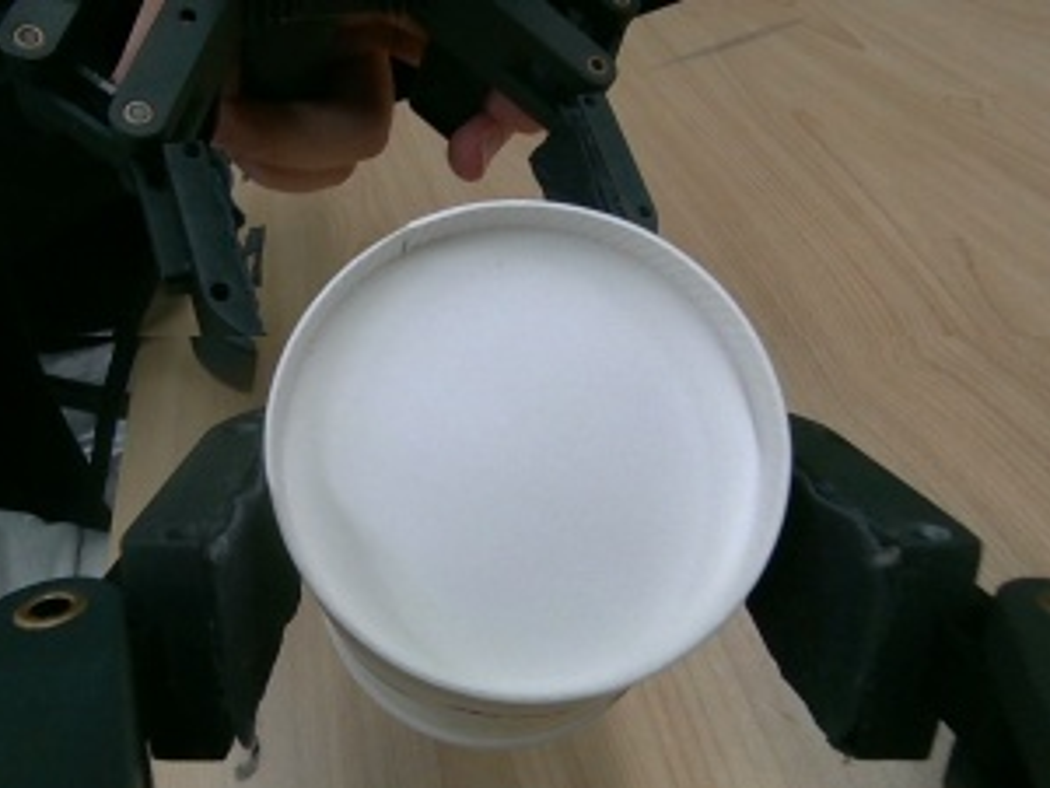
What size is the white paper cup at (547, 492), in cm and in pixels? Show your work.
Real span ~ 5.4 cm
Opposite edges: (413, 224), (640, 679)
Span in the image = sqrt((640 - 413)**2 + (679 - 224)**2) = 508 px
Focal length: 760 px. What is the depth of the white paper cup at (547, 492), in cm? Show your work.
Distance = focal length * real span / span in the image = 760 * 5.4 / 508 = 8.1 cm
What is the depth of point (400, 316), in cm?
8.6
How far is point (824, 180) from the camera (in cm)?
32.7
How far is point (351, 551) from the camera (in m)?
0.079
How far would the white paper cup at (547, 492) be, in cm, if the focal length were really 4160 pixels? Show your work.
Distance = focal length * real span / span in the image = 4160 * 5.4 / 508 = 44.2 cm
